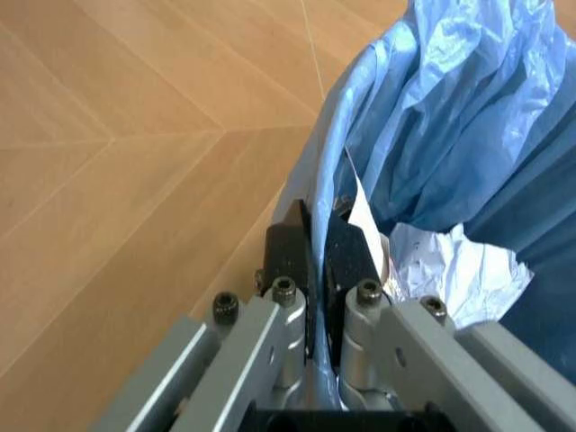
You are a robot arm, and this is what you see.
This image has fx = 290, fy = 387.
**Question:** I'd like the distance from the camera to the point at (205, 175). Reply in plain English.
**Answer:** Estimated at 482 mm.

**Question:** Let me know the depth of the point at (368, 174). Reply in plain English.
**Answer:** 170 mm from the camera.

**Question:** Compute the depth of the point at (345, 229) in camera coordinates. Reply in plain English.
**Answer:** That's 111 mm.

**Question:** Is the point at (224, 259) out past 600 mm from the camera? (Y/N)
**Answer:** N

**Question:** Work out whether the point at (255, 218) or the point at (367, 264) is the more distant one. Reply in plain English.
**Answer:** The point at (255, 218), I'd say.

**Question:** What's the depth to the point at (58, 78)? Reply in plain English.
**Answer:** Roughly 553 mm from the viewpoint.

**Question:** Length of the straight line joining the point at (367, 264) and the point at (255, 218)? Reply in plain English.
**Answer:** Around 362 mm, point to point.

